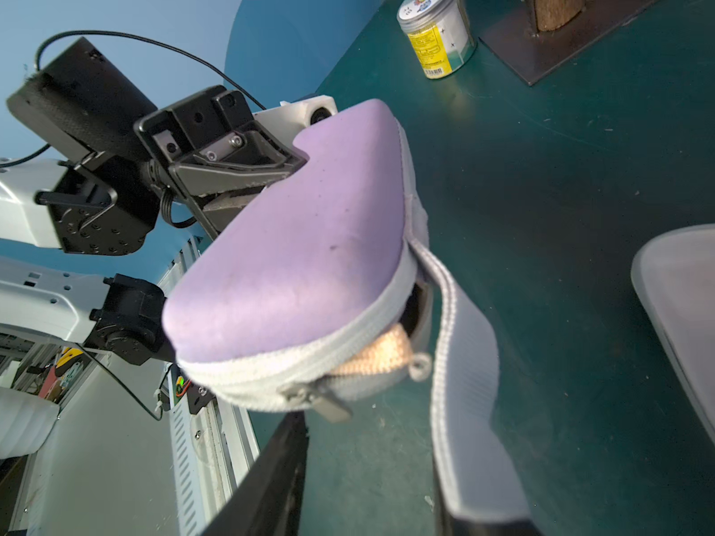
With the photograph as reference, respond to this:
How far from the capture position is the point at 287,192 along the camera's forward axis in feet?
0.452

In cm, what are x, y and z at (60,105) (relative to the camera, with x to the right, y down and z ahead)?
(-19.4, -9.9, 19.4)

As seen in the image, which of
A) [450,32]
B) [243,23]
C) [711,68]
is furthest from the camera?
[243,23]

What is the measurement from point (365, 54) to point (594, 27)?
42.3 centimetres

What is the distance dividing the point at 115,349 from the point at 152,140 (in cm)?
31.8

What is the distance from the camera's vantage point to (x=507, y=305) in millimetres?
249

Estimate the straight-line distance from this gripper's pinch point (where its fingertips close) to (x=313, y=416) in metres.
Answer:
0.244

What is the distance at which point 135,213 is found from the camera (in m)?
0.258

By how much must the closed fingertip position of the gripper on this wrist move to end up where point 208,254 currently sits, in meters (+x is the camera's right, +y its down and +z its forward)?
(-0.060, -0.051, 0.021)

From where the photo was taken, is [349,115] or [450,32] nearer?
[349,115]

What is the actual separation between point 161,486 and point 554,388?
477 mm

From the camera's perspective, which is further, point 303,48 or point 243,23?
point 303,48

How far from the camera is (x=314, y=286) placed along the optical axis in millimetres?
81

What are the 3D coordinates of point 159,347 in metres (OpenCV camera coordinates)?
(-0.265, 0.098, 0.412)

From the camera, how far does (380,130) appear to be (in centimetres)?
14.3

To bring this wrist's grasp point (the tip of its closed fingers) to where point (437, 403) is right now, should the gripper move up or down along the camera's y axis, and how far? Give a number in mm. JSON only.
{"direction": "up", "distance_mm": 19}

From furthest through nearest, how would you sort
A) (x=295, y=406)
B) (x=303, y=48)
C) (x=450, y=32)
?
(x=303, y=48)
(x=450, y=32)
(x=295, y=406)

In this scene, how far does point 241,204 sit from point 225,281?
0.340 feet

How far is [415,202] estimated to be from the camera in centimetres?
11.4

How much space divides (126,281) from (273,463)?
1.444 ft

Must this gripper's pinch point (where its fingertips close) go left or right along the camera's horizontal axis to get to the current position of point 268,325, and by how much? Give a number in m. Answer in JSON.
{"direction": "left", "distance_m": 0.026}

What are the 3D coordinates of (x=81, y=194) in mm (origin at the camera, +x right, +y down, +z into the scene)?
(-240, -60, 262)

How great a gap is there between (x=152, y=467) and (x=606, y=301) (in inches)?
22.41

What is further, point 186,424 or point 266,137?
point 186,424

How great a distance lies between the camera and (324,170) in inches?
5.33

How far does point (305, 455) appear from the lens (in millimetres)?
95

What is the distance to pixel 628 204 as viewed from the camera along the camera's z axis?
22.8 cm
